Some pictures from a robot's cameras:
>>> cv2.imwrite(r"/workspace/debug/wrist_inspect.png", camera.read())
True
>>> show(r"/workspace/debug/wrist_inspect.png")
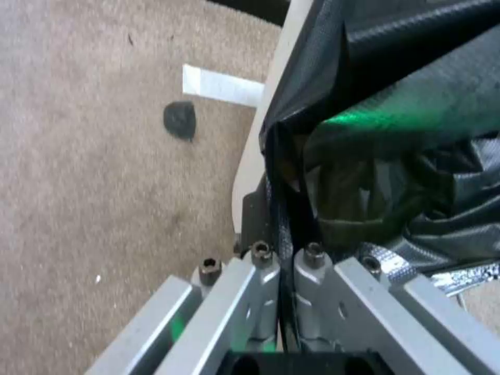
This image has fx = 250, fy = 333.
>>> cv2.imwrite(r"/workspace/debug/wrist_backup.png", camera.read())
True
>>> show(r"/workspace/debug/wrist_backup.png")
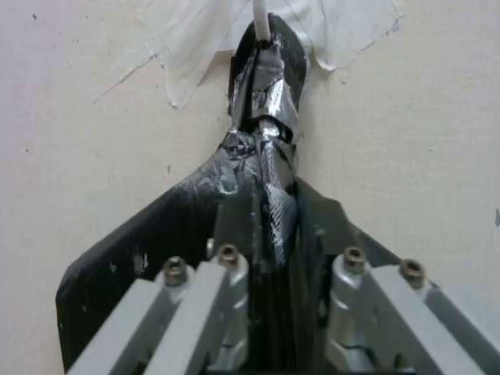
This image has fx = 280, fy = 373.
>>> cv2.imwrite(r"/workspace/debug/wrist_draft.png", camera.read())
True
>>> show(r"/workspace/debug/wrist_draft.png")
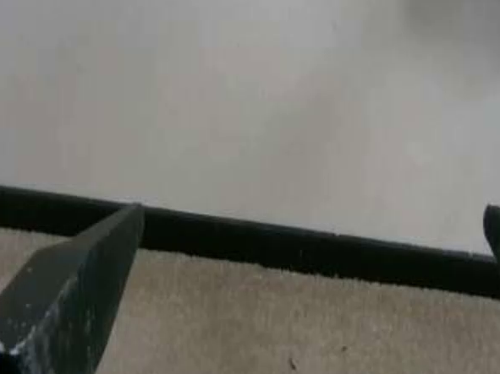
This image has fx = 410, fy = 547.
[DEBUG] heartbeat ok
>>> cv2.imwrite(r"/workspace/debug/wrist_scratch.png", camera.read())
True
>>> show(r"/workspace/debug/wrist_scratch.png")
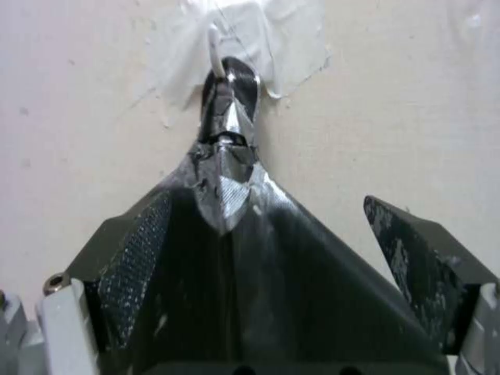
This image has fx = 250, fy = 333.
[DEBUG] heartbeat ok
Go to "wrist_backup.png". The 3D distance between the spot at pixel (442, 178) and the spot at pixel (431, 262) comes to 4 centimetres.
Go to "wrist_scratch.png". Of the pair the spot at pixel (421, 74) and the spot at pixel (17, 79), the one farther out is the spot at pixel (17, 79).
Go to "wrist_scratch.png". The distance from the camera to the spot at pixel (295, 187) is 19 centimetres.
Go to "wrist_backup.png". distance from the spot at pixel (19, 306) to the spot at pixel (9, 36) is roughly 16 centimetres
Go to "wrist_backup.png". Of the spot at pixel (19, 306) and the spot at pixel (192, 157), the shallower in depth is the spot at pixel (192, 157).
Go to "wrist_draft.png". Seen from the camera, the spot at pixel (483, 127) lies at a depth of 50 centimetres.
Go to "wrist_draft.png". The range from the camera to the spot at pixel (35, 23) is 52 centimetres.
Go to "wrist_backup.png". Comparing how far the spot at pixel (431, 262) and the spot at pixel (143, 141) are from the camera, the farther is the spot at pixel (143, 141).
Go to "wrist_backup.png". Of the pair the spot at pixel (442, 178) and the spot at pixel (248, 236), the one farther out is the spot at pixel (442, 178).
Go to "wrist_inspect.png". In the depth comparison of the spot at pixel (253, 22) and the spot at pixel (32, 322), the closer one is the spot at pixel (32, 322).
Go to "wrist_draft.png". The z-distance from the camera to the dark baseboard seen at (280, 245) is 57 centimetres.
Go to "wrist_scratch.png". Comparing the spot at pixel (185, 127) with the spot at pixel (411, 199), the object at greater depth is the spot at pixel (185, 127).
